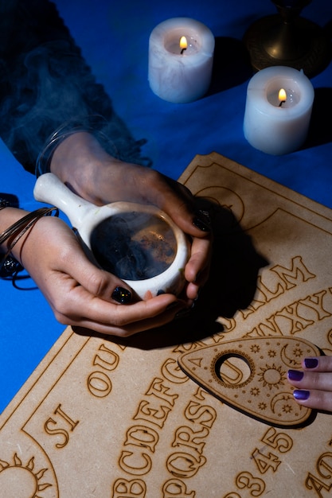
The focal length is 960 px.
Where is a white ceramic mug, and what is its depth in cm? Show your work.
Location: (100, 214)
Edges: (38, 179), (185, 281)
Apparent size = √((185 - 38)² + (281 - 179)²) = 179 px
Physical size ≈ 15.7 cm
Distance from the camera = focal length × physical size / apparent size = 960 × 15.7 / 179 = 84.2 cm
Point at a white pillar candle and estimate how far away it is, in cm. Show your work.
Location: (276, 111)
Edges: (271, 153), (284, 66)
Apparent size = √((284 - 271)² + (153 - 66)²) = 88 px
Physical size ≈ 9.2 cm
Distance from the camera = focal length × physical size / apparent size = 960 × 9.2 / 88 = 100.4 cm
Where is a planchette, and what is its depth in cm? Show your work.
Location: (253, 375)
Edges: (178, 358), (310, 410)
Apparent size = √((310 - 178)² + (410 - 358)²) = 142 px
Physical size ≈ 12.6 cm
Distance from the camera = focal length × physical size / apparent size = 960 × 12.6 / 142 = 85.2 cm
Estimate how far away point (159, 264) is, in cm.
83.7
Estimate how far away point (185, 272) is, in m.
0.830
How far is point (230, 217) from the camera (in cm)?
94.9
